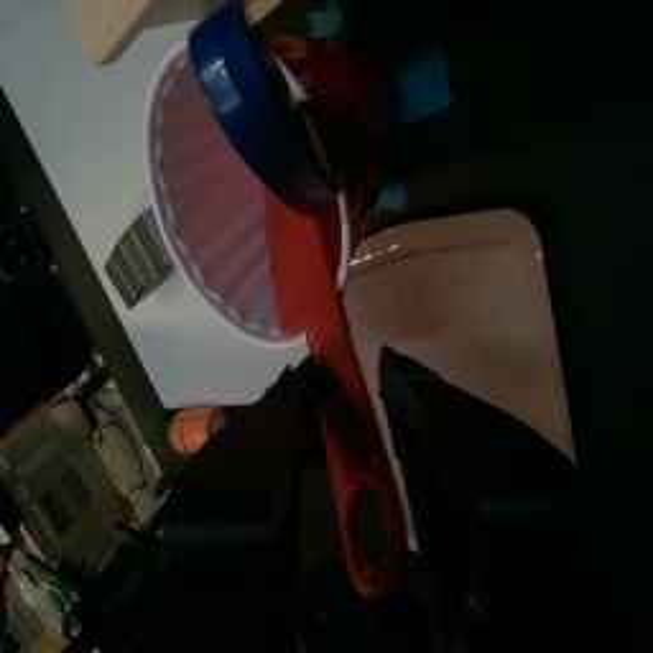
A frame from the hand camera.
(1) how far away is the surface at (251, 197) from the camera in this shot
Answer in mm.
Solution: Depth: 191 millimetres.
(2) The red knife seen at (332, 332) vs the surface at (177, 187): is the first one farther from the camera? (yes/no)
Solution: no
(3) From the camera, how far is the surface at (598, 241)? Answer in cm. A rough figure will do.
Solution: Roughly 20 centimetres from the viewpoint.
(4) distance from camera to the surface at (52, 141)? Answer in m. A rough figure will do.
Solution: Approximately 0.41 metres.
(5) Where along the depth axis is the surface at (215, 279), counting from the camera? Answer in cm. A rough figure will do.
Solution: About 18 centimetres.
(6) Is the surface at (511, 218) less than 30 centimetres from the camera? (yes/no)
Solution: yes
